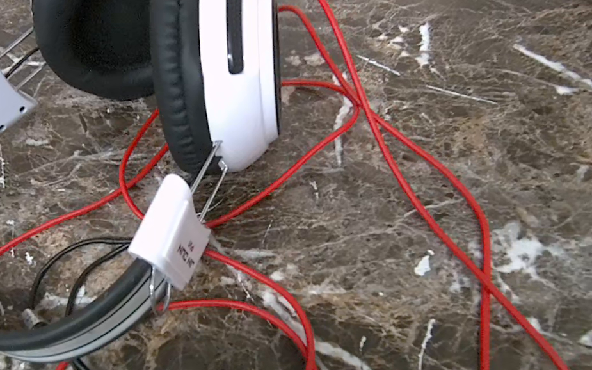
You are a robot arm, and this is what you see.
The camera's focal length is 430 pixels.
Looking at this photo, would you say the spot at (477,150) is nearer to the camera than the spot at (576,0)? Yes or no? Yes
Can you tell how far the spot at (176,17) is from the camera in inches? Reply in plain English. Looks like 6.9 inches.
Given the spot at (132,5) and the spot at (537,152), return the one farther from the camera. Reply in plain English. The spot at (537,152) lies farther out.
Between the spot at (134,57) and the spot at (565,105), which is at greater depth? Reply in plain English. That's the spot at (565,105).
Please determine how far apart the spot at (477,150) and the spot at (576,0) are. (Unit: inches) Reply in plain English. Somewhere around 5.8 inches.
